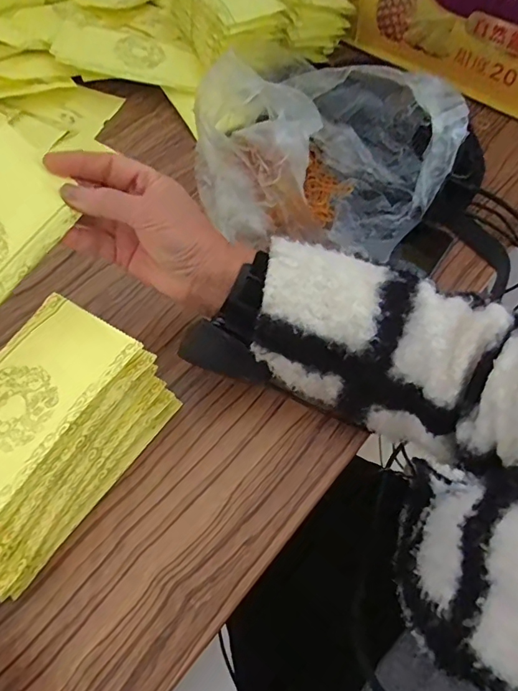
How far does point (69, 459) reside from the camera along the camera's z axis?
30.8cm

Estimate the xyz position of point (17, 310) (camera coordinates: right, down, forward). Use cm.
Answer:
(-22.1, -3.2, 42.5)

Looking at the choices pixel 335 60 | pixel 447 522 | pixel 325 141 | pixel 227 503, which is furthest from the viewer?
pixel 335 60

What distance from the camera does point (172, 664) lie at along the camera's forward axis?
296 millimetres

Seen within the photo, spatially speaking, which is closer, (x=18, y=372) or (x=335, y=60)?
(x=18, y=372)

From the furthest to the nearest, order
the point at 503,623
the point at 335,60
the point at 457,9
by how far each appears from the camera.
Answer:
1. the point at 335,60
2. the point at 457,9
3. the point at 503,623

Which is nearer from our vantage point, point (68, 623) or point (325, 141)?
point (68, 623)

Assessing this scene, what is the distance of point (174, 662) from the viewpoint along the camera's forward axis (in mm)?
296

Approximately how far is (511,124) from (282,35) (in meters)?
0.298

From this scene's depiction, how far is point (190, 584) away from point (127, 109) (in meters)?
0.540

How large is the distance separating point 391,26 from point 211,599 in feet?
2.195

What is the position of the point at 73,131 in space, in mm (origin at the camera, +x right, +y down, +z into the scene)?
(-220, -255, 552)

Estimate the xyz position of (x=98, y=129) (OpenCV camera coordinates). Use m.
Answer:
(-0.195, -0.263, 0.566)

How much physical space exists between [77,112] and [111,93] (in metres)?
0.051

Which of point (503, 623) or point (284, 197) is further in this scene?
point (284, 197)

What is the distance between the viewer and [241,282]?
33.4 centimetres

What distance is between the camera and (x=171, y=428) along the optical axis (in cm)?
37.5

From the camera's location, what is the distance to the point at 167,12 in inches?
25.46

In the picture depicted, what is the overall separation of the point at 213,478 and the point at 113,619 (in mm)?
111

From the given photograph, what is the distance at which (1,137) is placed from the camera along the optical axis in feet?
1.023

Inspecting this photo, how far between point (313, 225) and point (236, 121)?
7.22 inches

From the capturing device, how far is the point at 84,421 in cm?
31.1

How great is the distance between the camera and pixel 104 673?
0.958 feet
